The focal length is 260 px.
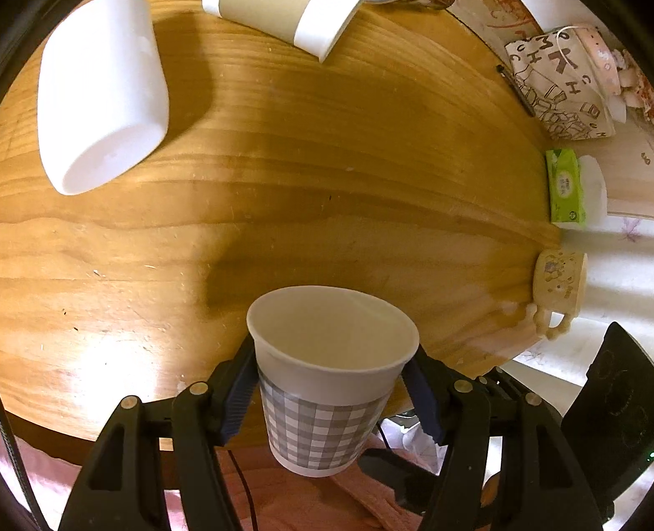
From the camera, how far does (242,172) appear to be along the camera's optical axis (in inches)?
4.73

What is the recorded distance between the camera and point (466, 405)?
0.220 ft

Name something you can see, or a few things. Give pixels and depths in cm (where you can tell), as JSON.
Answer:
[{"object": "grey-checked paper cup", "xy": [327, 385], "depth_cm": 7.6}, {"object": "small mug", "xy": [558, 280]}, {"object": "white cup", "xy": [102, 93]}, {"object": "wooden table", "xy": [327, 193], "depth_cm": 14.1}, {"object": "green tissue pack", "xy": [566, 189]}, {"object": "patterned bag", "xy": [560, 85]}]

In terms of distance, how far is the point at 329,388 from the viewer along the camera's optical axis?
7.6 centimetres

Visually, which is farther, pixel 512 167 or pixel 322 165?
pixel 512 167

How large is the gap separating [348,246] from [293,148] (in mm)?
64

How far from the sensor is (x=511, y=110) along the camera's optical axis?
23.7 cm

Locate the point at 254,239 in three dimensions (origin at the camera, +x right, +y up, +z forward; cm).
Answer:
(-3.7, 1.4, 12.7)

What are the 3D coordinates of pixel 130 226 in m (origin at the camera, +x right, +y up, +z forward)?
(-0.097, 0.020, 0.098)

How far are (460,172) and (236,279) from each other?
0.193 metres

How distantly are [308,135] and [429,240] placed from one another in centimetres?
11.2

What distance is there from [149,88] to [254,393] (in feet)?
0.535

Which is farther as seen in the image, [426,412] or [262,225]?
[262,225]

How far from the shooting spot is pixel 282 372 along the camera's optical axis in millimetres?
81

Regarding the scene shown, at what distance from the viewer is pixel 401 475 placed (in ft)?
0.228

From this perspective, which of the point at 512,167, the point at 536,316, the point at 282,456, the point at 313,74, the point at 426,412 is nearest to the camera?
the point at 426,412

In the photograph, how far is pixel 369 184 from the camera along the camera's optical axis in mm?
152

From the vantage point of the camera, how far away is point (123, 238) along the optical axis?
0.319 ft
